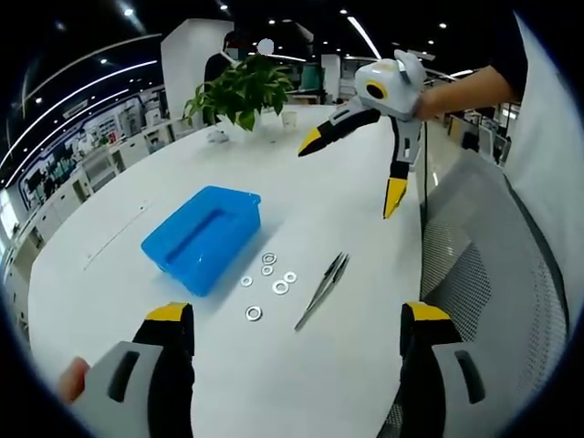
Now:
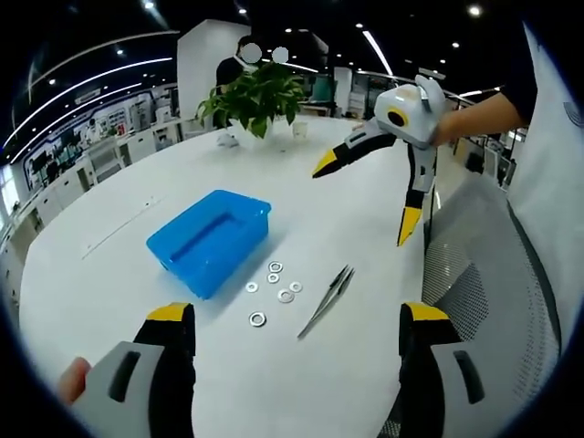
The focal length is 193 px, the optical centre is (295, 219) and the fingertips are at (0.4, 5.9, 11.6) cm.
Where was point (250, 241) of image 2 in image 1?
[242, 234]
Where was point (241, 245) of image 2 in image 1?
[233, 239]
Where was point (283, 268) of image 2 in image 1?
[276, 259]
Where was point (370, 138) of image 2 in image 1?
[354, 114]
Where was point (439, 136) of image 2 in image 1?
[423, 108]
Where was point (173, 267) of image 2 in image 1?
[169, 268]
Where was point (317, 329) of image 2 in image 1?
[314, 318]
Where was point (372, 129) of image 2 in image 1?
[355, 105]
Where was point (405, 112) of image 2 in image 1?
[383, 84]
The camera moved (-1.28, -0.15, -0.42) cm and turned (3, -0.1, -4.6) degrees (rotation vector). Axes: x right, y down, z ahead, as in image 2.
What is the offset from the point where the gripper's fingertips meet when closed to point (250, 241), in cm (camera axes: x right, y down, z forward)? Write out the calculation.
In image 1: (242, 234)
Lens distortion: small
With the camera's turn undone = (242, 234) rotated by (-3, 0.1, 4.6) degrees = (241, 240)
Disparity in x = 241 - 250 = -9 px, too small to triangulate
Depth ≈ 27.1 cm
Right of the camera ≈ -6.5 cm
Down from the camera ≈ 3.1 cm
Offset = (right, down, depth) - fingertips = (-6.5, 3.1, 27.1) - (0.4, 5.9, 11.6) = (-6.9, -2.8, 15.5) cm
If I closed now, would that point be between the fingertips? no
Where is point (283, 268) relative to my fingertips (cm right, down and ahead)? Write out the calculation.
In image 1: (276, 259)
Lens distortion: small
With the camera's turn undone = (276, 259) rotated by (-3, 0.1, 4.6) degrees = (273, 268)
Disparity in x = 273 - 283 = -10 px
Pixels from centre = 273 - 295 = -22 px
Depth = (focal length × move right - pixels from centre × move ahead) / disparity = (193 × (-1.28) - (-22) × (-0.42)) / (-10) = (-247.04 - 9.24) / (-10) = -256.28 / (-10) = 25.6 cm
Right of the camera = (x - centre x) × depth / focal length = (283 - 295) × 25.6 / 193 = -1.6 cm
Down from the camera = (y - centre y) × depth / focal length = (268 - 219) × 25.6 / 193 = 6.5 cm
Offset = (right, down, depth) - fingertips = (-1.6, 6.5, 25.6) - (0.4, 5.9, 11.6) = (-2.0, 0.6, 14.0) cm
If I closed now, would that point be between the fingertips? no
